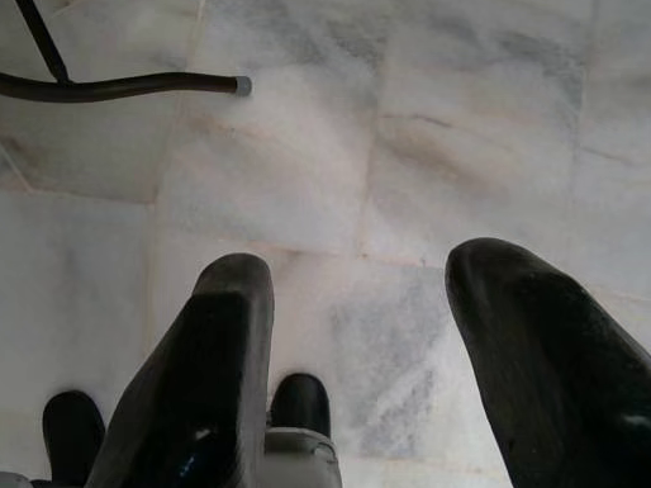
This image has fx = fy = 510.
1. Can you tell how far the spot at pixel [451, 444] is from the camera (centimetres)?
about 64.9cm
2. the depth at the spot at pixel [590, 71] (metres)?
about 0.760m
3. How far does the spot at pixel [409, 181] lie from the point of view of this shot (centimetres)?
about 70.8cm
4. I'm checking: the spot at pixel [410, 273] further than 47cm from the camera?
yep
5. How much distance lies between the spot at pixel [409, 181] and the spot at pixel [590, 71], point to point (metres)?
about 0.314m
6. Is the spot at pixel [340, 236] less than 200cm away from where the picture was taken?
yep
